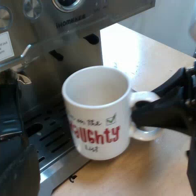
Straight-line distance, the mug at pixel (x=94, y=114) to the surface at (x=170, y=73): 41 cm.
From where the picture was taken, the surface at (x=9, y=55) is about 23 cm away.
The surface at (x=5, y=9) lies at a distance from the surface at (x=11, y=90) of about 8 cm.
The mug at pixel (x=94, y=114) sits 27 cm from the camera.
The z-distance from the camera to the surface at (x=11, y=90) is 26 cm.
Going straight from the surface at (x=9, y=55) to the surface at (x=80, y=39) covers 22 cm.
